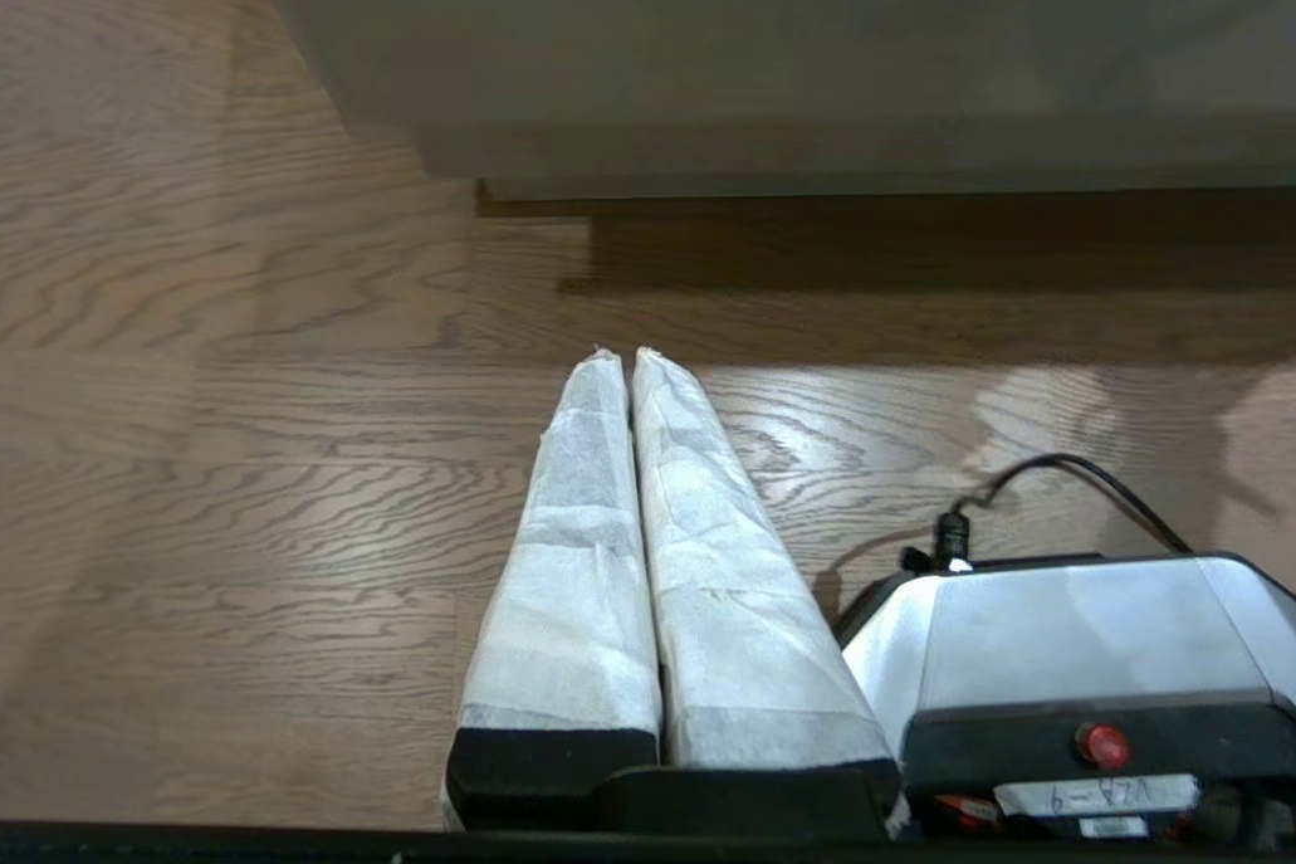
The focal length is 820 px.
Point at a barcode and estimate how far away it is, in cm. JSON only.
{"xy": [1101, 828], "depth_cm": 53.5}
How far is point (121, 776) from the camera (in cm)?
81.7
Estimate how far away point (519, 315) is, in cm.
90.3
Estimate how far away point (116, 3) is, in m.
1.02
